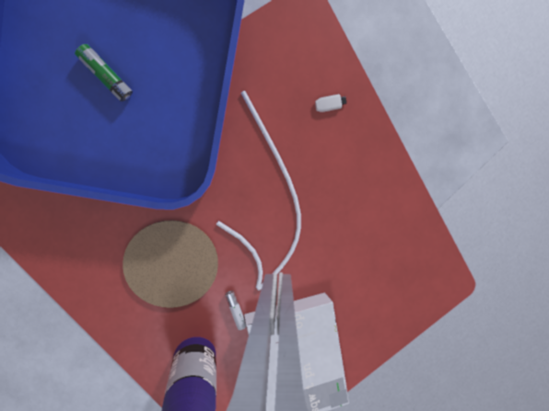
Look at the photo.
Nearest to the fingers out of the tray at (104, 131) and the point at (443, 69)? Reply in plain English. It's the tray that's closer.
Whether the plug is to the gripper's right. (Y/N) Y.
Camera view: the battery located at (235, 310) left or right of the gripper? Reply in plain English. left
